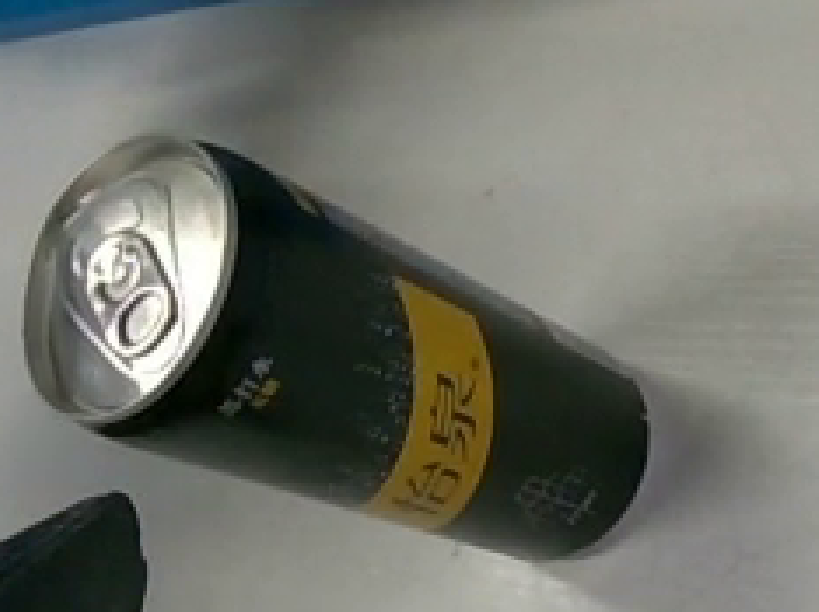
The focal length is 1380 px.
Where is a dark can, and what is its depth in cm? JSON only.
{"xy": [222, 319], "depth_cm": 22.7}
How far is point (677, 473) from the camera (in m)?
0.34
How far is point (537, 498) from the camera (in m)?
0.30
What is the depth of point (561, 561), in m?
0.35
